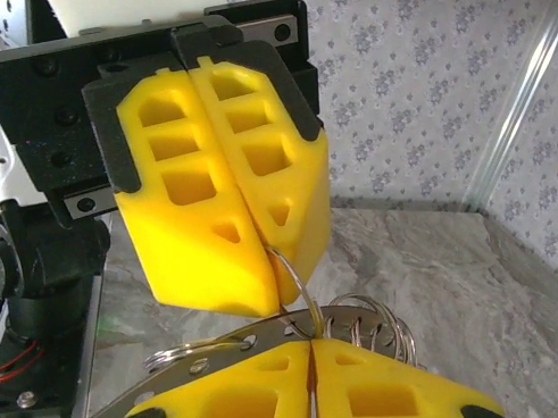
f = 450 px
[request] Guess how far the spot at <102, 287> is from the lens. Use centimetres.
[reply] Approx. 53.0 centimetres
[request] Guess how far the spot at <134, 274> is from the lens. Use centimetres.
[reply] Approx. 55.7 centimetres
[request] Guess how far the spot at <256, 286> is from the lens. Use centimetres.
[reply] Approx. 9.1 centimetres
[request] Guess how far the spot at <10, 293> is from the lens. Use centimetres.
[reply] Approx. 39.8 centimetres
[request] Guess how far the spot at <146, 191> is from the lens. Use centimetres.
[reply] Approx. 9.6 centimetres
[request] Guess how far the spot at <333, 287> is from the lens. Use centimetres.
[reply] Approx. 60.5 centimetres
